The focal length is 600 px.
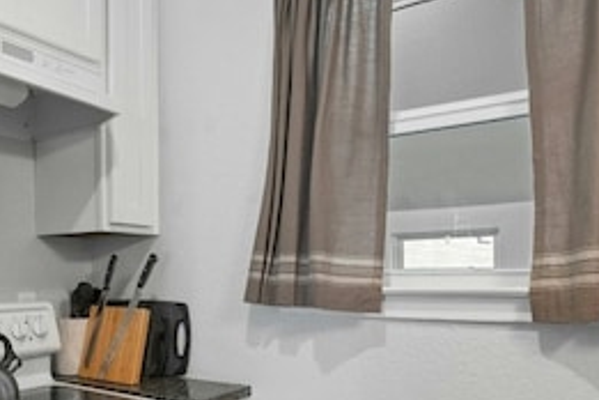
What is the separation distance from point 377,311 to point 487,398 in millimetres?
319

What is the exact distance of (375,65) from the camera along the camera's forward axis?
1.73 meters

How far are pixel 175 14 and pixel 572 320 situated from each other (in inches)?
58.2

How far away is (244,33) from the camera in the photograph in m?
1.95

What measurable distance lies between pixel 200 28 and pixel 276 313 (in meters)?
0.96

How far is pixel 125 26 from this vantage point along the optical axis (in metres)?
1.93

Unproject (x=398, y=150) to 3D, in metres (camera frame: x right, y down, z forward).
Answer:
(0.24, -0.12, 1.80)

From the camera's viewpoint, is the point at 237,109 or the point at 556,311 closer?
the point at 556,311

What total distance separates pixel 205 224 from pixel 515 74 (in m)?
0.91

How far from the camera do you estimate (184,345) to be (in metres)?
1.88

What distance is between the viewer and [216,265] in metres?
1.89

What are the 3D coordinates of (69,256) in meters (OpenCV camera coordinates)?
(-0.81, 0.19, 1.98)

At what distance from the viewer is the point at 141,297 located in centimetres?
199

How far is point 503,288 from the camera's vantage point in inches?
61.3

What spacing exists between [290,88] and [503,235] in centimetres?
68

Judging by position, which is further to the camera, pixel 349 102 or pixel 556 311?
pixel 349 102

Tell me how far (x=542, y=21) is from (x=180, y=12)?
3.53 feet

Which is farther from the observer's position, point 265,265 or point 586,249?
point 265,265

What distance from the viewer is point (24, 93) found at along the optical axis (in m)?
1.43

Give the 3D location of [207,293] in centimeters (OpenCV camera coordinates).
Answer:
(-31, 30, 190)

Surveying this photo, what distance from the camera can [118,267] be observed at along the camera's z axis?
2.04 metres
